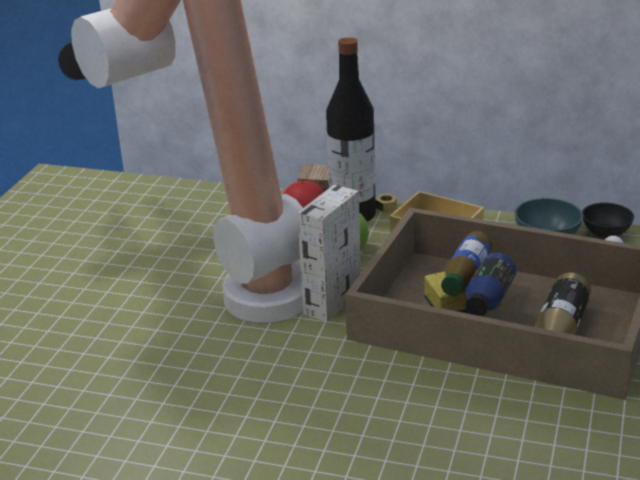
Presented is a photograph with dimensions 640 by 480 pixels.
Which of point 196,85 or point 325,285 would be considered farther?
point 196,85

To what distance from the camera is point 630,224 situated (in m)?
1.75

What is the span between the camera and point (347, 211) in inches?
61.61

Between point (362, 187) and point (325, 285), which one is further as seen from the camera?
point (362, 187)

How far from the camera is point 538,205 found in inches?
70.86

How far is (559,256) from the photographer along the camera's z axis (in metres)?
1.64

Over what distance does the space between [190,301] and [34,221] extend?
1.282ft

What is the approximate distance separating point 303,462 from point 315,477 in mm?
30

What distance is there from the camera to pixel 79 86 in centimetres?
411.7

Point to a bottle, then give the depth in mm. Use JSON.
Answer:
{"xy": [466, 262], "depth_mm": 1564}

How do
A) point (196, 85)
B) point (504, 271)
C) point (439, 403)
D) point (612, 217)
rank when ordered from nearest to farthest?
1. point (439, 403)
2. point (504, 271)
3. point (612, 217)
4. point (196, 85)

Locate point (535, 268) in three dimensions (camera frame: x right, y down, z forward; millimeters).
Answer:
(320, 42, 1670)

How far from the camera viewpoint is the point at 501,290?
4.942ft

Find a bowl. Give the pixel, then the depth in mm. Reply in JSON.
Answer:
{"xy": [607, 219], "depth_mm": 1799}

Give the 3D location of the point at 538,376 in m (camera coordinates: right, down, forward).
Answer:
(0.283, 0.177, 1.454)

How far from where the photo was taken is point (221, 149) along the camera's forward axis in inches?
60.15

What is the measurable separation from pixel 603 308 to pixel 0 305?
87.8 centimetres

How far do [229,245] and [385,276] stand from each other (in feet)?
0.77

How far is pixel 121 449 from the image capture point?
4.509 feet
